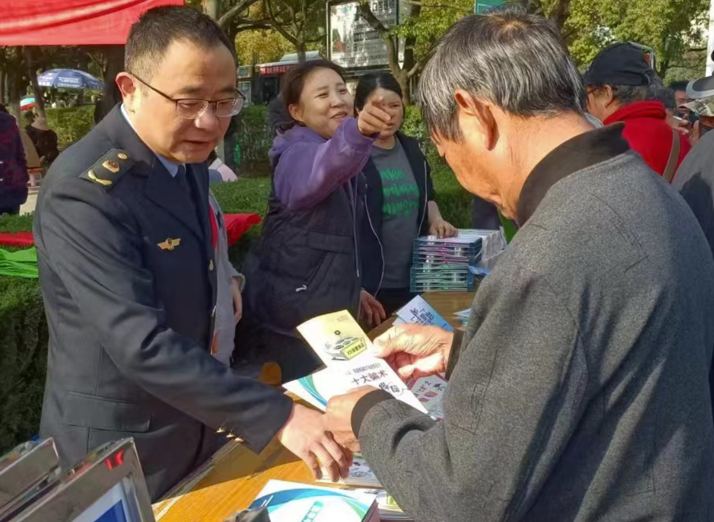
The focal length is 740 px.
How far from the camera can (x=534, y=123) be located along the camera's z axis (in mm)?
1228

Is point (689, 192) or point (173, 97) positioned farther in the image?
point (689, 192)

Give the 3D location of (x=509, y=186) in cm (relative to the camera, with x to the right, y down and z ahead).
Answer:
(26, -13, 129)

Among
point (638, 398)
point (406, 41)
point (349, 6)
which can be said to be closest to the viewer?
point (638, 398)

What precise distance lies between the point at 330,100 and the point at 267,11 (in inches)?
798

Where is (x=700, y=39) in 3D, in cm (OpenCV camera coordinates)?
(1628, -1048, 3519)

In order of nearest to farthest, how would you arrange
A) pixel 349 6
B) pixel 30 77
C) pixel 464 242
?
pixel 464 242, pixel 349 6, pixel 30 77

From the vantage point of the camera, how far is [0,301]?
3.19m

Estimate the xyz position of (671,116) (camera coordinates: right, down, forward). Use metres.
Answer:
(2.41, -1.10, 5.68)

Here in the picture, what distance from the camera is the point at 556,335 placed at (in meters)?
1.03

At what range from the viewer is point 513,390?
1.05 meters

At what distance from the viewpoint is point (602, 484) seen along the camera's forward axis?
3.64ft

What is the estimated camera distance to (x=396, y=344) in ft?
6.55

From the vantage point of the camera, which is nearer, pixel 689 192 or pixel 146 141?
pixel 146 141

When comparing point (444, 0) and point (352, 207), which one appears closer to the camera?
point (352, 207)

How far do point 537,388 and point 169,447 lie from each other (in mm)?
1207

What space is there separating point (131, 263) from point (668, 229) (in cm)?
120

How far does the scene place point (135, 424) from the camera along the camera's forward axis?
74.0 inches

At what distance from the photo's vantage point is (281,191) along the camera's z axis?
3.11m

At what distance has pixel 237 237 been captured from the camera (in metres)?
4.47

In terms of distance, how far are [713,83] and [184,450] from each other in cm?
318

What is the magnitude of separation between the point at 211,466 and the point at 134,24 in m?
1.19

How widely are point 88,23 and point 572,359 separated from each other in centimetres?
388
